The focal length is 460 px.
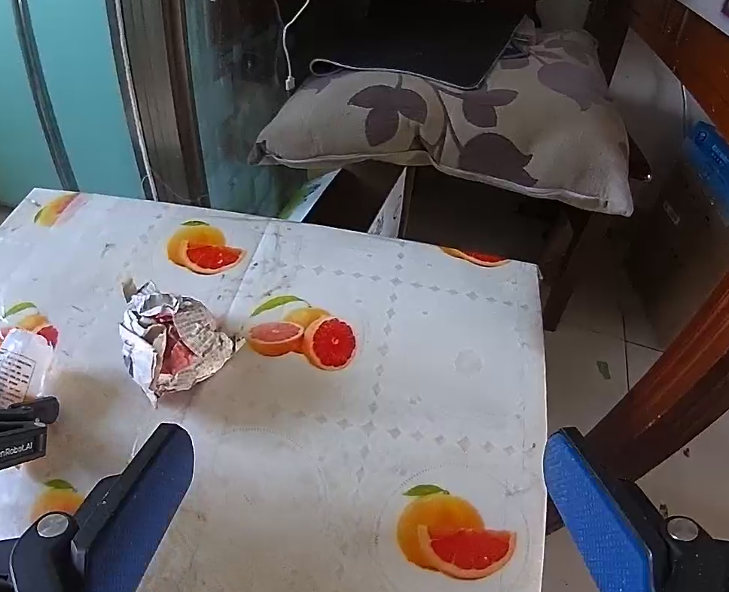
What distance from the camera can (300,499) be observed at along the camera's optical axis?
9.94 inches

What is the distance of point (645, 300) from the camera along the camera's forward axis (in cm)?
99.3

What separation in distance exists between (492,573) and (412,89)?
0.531 metres

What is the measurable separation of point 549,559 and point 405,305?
593 millimetres

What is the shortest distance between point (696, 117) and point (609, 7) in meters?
0.354

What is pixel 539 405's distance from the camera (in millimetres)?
303

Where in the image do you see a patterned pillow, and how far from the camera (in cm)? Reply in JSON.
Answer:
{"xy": [452, 124], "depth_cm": 54.4}

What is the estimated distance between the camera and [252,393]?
296 mm

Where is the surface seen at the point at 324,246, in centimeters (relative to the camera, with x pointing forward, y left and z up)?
(38.7, 3.3, 4.2)

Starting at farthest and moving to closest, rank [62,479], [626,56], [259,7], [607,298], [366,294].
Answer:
[607,298], [626,56], [259,7], [366,294], [62,479]

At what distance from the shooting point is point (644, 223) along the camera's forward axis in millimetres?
1015

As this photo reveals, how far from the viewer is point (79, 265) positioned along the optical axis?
35.7cm

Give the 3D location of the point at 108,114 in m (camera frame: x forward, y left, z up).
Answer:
(0.707, 0.464, 0.332)

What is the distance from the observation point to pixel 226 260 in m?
0.371

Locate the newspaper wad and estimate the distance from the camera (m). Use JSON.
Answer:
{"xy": [177, 342], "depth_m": 0.256}

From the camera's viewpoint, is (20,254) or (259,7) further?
(259,7)

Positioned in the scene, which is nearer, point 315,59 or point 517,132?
point 517,132

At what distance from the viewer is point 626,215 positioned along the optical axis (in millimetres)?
512

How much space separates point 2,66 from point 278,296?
0.909 metres
